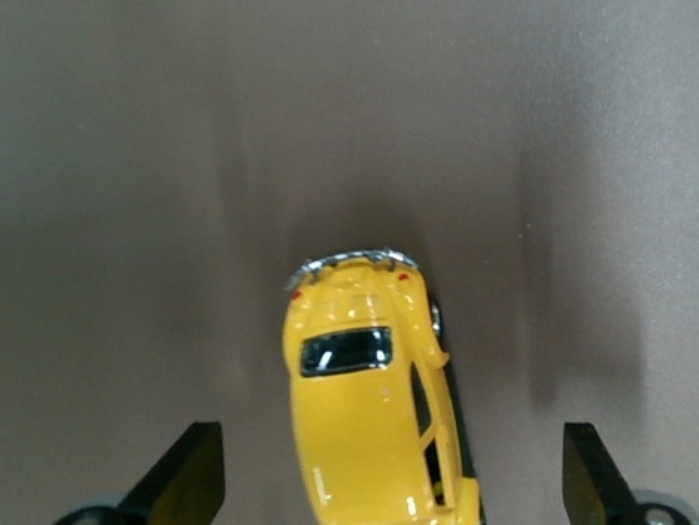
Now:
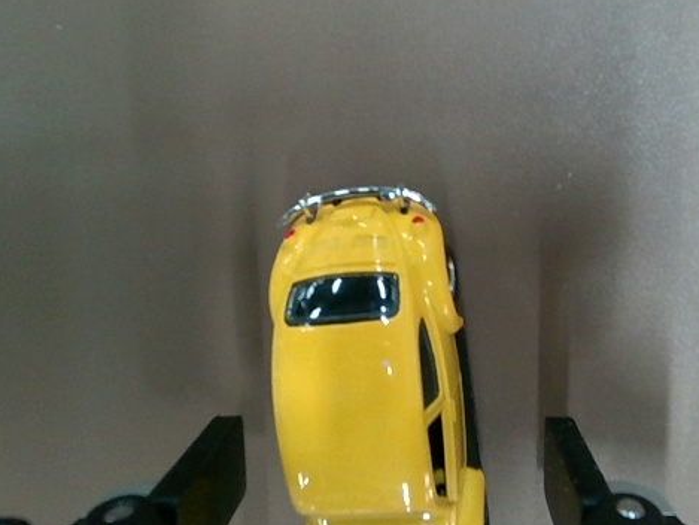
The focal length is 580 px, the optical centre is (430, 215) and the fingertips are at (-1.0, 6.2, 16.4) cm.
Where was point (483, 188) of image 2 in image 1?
[460, 220]
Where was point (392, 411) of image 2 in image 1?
[393, 444]
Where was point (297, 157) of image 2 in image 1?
[298, 216]
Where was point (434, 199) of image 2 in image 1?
[415, 254]
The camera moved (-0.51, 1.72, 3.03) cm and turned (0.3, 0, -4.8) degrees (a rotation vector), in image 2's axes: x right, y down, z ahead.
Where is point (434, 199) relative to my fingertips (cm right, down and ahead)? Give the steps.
Match in image 1: (415, 254)
Lens distortion: small
Without the rotation = (415, 254) rotated by (-0.3, 0, 4.8) degrees = (412, 256)
Disparity in y = 256 - 199 = 57 px
Pixels from centre = 256 - 215 = 41 px
Depth = (focal length × move down - pixels from centre × move ahead) / disparity = (580 × 1.72 - 41 × 3.03) / 57 = (997.6 - 124.23) / 57 = 873.37 / 57 = 15.3 cm
Right of the camera = (x - centre x) × depth / focal length = (434 - 430) × 15.3 / 580 = 0.1 cm
Down from the camera = (y - centre y) × depth / focal length = (199 - 215) × 15.3 / 580 = -0.4 cm
From the fingertips = (right, down, depth) - fingertips = (0.1, -0.4, 15.3) - (-1.0, 6.2, 16.4) = (1.1, -6.6, -1.1) cm
If I closed now, would that point be between the fingertips? no
